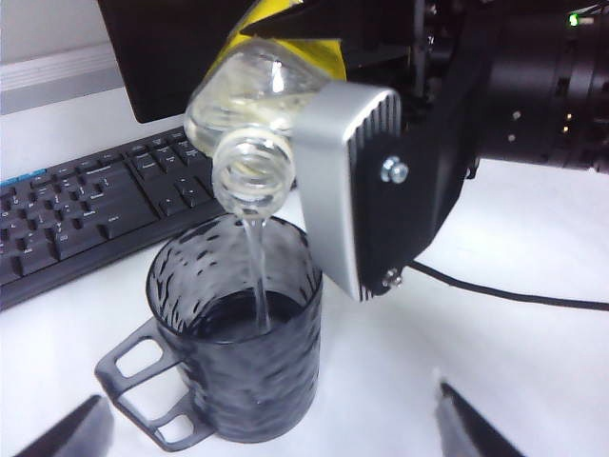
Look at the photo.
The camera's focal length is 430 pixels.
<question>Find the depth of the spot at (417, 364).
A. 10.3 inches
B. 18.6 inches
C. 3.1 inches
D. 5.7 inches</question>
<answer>A. 10.3 inches</answer>
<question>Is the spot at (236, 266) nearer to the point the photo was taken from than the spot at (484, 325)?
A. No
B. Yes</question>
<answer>B. Yes</answer>
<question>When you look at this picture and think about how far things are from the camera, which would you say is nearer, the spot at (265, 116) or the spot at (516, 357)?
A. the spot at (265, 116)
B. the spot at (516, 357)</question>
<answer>A. the spot at (265, 116)</answer>
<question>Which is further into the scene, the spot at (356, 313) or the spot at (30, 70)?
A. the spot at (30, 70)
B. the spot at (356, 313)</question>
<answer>A. the spot at (30, 70)</answer>
